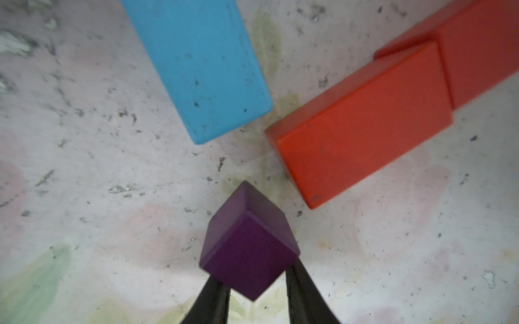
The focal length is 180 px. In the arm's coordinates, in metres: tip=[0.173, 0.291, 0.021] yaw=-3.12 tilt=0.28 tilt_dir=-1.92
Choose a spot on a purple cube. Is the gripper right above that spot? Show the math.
Purple cube: pixel (246, 240)
Spot straight below the gripper: (258, 263)
Offset right in the image ≈ -0.006 m
Offset up in the image ≈ 0.027 m
Image right, in the arm's axes = (cos(yaw), sin(yaw)) = (cos(-3.12), sin(-3.12)) = (-1.000, -0.022)
Image up, in the arm's axes = (-sin(yaw), cos(yaw)) = (0.022, -1.000)
Move = offset right * image right + offset up * image up = -0.006 * (-1.000, -0.022) + 0.027 * (0.022, -1.000) = (0.007, -0.027) m
Goal = tip + move = (0.173, 0.291) + (0.007, -0.027) = (0.180, 0.264) m
Distance to move = sqrt(0.007^2 + (-0.027)^2) = 0.028 m
Lined up (within 0.02 m)? 0.028 >= 0.02, so no
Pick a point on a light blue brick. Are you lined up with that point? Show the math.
Light blue brick: pixel (202, 70)
Spot straight below the gripper: (258, 263)
Offset right in the image ≈ -0.019 m
Offset up in the image ≈ 0.082 m
Image right, in the arm's axes = (cos(yaw), sin(yaw)) = (cos(-3.12), sin(-3.12)) = (-1.000, -0.022)
Image up, in the arm's axes = (-sin(yaw), cos(yaw)) = (0.022, -1.000)
Move = offset right * image right + offset up * image up = -0.019 * (-1.000, -0.022) + 0.082 * (0.022, -1.000) = (0.021, -0.082) m
Goal = tip + move = (0.173, 0.291) + (0.021, -0.082) = (0.194, 0.209) m
Distance to move = sqrt(0.021^2 + (-0.082)^2) = 0.085 m
Lined up (within 0.02 m)? 0.085 >= 0.02, so no
